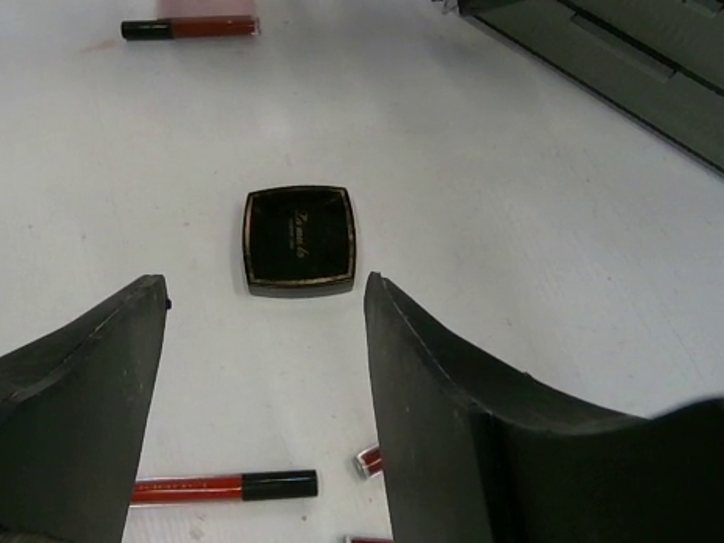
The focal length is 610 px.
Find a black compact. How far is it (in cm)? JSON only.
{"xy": [298, 230], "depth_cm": 36.1}
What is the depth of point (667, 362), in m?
0.34
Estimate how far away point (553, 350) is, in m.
0.34
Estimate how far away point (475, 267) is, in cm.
36.6
